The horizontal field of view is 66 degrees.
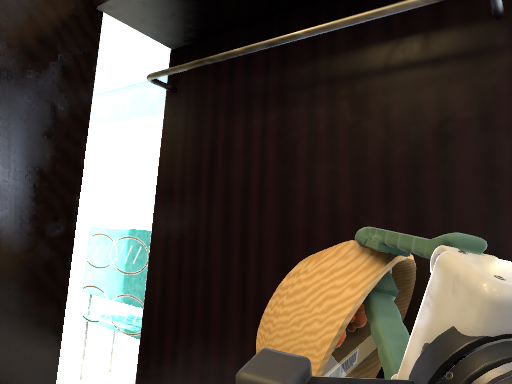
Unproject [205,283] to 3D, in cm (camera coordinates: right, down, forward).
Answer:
(-7.4, 13.5, 58.5)

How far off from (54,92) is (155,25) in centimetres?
18.8

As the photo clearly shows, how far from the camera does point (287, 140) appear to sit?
1.743ft

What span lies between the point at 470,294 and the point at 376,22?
408mm

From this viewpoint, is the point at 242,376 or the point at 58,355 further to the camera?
the point at 58,355

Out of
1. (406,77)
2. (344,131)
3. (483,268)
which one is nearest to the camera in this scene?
(483,268)

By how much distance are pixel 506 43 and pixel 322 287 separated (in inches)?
12.22

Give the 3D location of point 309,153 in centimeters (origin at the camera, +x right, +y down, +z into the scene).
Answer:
(6.8, -4.9, 50.8)

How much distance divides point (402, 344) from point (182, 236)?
0.433 meters

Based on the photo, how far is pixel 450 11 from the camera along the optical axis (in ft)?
1.399

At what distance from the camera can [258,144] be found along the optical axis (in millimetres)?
560

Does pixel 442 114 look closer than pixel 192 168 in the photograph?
Yes

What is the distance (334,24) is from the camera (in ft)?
1.429

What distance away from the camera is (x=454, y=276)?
167 millimetres

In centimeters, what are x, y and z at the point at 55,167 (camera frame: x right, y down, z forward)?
(-28.6, -3.5, 56.8)

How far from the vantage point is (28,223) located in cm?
53.8

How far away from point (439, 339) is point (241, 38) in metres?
0.545

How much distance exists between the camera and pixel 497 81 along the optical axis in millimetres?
390

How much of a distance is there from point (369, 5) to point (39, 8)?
44.4cm

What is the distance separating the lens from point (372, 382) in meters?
0.160

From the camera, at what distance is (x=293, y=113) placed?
531 mm

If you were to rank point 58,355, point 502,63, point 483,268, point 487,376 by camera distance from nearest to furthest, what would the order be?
point 487,376 < point 483,268 < point 502,63 < point 58,355

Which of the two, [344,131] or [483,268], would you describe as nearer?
[483,268]
